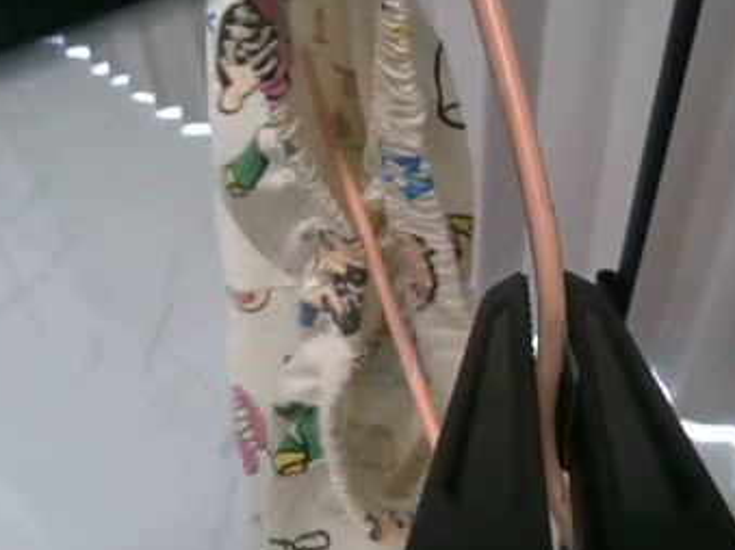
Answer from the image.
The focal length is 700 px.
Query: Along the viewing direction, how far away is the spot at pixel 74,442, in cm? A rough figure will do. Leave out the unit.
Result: 152
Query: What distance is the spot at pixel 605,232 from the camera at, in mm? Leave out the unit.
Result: 1334
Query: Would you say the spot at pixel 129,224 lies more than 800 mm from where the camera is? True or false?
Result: True
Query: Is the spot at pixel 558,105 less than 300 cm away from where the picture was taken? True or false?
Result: True
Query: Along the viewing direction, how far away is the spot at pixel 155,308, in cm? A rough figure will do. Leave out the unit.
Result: 182
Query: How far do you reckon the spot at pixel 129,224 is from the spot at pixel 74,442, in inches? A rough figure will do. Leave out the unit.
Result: 29
